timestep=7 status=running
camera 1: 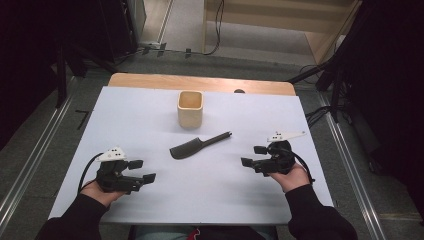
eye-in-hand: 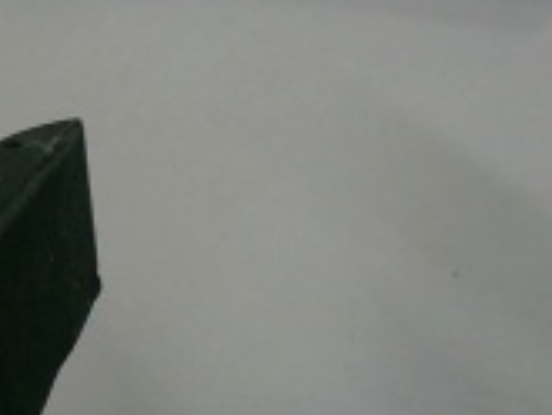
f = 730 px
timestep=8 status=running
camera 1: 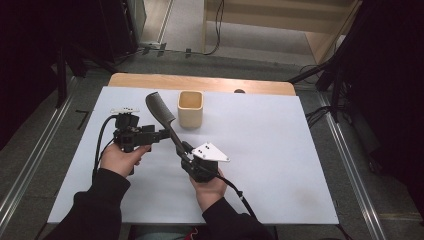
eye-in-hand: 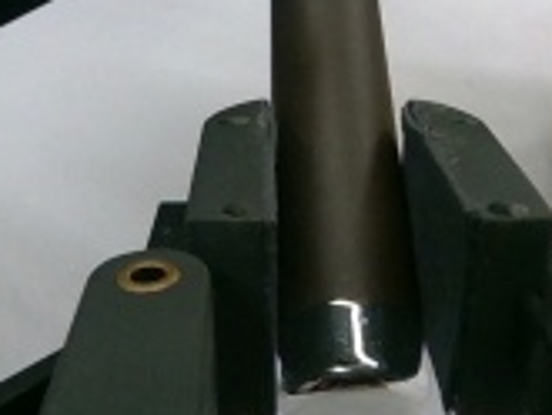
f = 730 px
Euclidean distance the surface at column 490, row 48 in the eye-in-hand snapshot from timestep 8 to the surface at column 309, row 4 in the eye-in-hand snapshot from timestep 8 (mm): 249
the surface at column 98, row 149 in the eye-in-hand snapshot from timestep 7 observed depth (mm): 229
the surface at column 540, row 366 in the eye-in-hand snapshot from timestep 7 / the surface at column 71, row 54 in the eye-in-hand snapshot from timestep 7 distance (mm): 180
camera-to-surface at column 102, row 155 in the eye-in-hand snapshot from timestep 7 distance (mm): 228
